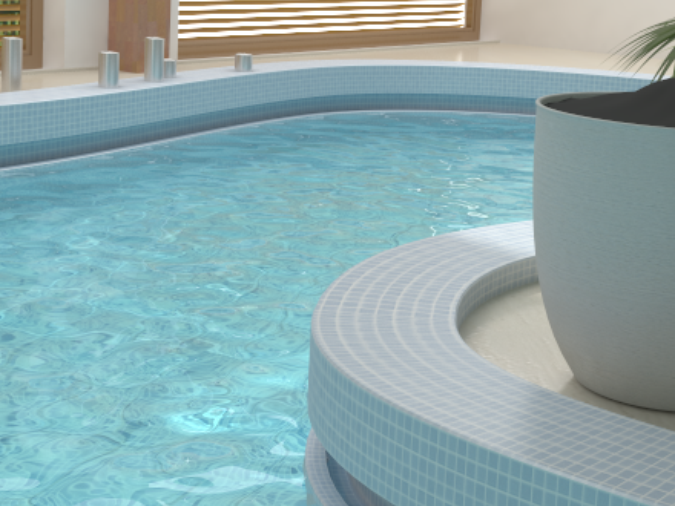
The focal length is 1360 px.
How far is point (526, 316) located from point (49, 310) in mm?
1621

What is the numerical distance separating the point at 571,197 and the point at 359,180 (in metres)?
4.08

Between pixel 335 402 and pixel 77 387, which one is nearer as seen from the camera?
pixel 335 402

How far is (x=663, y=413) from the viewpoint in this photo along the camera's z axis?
3.04 m

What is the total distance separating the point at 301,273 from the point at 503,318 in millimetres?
1499

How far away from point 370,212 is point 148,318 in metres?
1.99

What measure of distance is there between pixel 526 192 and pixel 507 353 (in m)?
3.57

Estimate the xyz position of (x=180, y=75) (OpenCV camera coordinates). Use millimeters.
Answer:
(-965, -1086, 8264)

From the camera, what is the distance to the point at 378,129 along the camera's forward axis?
345 inches

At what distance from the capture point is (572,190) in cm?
294

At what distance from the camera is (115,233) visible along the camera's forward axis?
556cm

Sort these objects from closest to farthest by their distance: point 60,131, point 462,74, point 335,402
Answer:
1. point 335,402
2. point 60,131
3. point 462,74

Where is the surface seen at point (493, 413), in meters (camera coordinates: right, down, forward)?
(0.31, 0.31, 2.75)

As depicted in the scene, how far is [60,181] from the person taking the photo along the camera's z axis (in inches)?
259

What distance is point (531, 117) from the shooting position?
9.72 metres

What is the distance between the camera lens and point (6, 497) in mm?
3048

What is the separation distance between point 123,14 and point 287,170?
2.47 metres

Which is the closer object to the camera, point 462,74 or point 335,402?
point 335,402

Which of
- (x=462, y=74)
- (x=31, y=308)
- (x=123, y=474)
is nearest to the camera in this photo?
(x=123, y=474)

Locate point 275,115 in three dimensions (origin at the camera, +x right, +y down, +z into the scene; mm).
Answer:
(-416, -919, 9061)

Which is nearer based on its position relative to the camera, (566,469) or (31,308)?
(566,469)

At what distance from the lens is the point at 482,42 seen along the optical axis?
41.7ft

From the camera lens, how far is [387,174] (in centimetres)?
721
